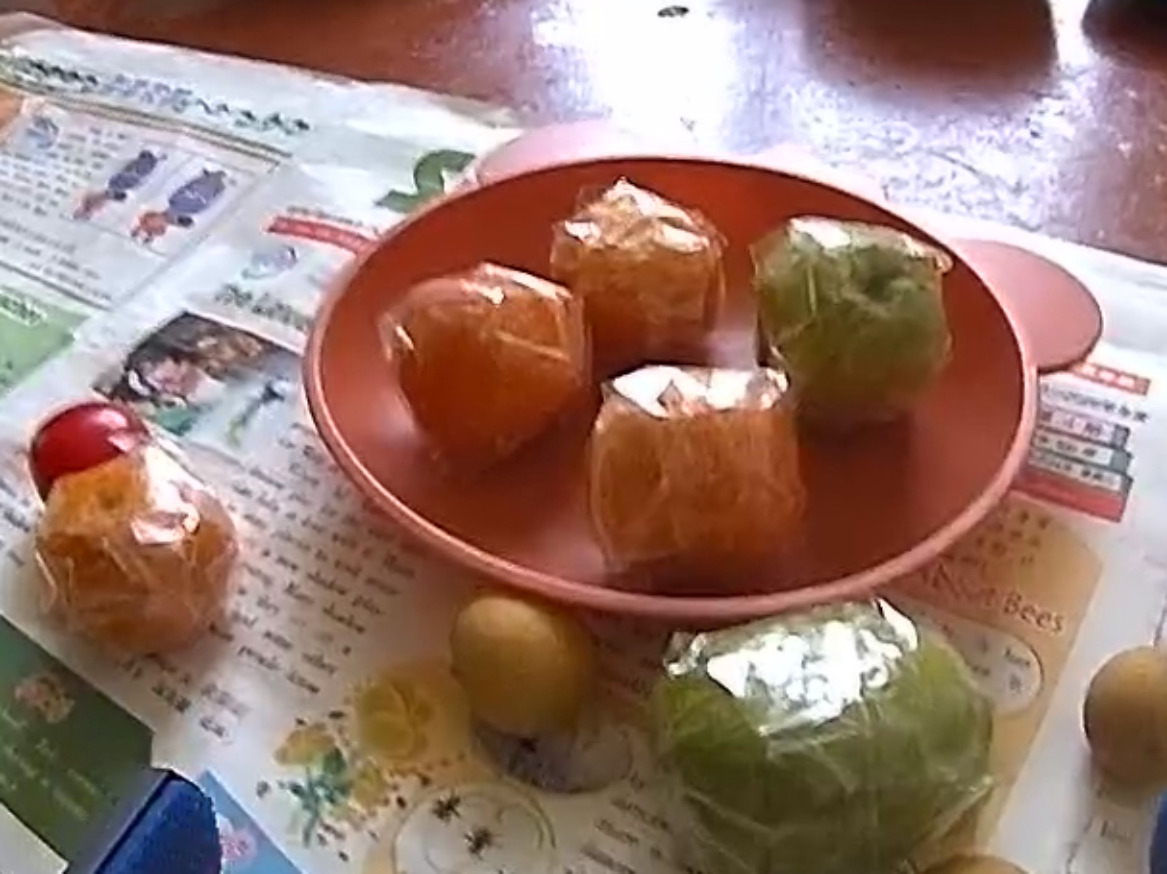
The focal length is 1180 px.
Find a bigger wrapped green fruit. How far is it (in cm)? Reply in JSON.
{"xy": [823, 736], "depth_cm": 16.4}
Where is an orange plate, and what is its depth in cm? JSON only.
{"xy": [387, 467], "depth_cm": 23.5}
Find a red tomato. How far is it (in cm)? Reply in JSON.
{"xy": [83, 438], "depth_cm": 23.9}
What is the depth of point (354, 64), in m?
0.400
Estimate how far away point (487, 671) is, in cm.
19.7
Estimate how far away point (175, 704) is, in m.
0.217
